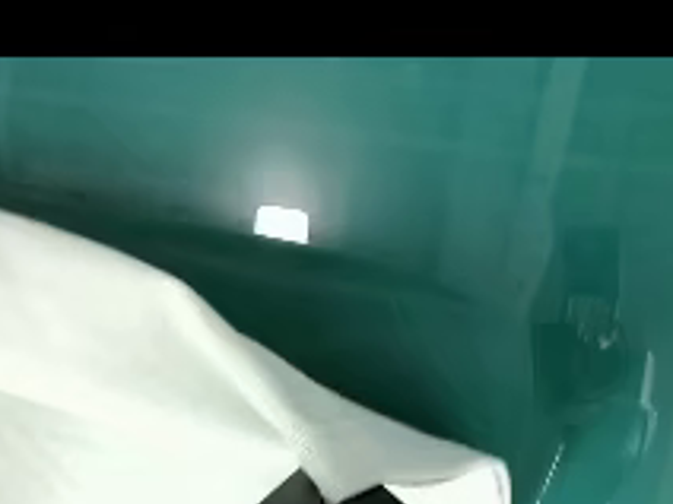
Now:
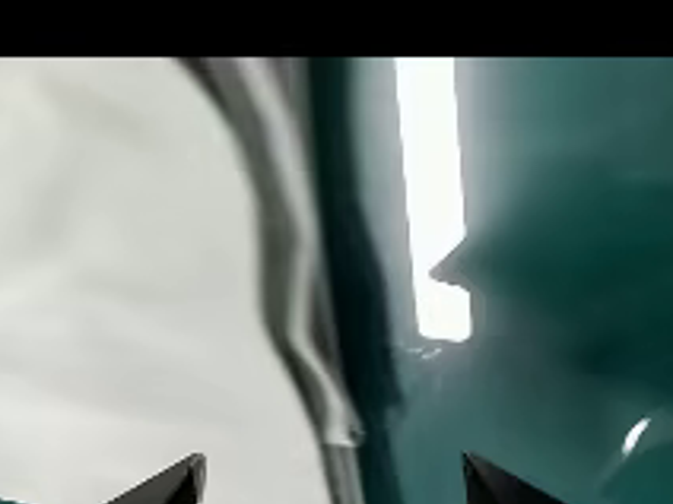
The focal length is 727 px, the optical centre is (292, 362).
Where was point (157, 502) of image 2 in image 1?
on the gripper
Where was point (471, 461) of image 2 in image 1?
on the gripper
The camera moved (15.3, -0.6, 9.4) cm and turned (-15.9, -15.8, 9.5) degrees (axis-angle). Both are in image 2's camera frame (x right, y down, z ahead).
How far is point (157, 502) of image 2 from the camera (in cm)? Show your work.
Match in image 1: it moves with the camera, so can't triangulate
Depth by eye ≈ 13.9 cm
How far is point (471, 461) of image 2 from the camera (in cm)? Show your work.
Match in image 1: it moves with the camera, so can't triangulate
Depth by eye ≈ 16.0 cm
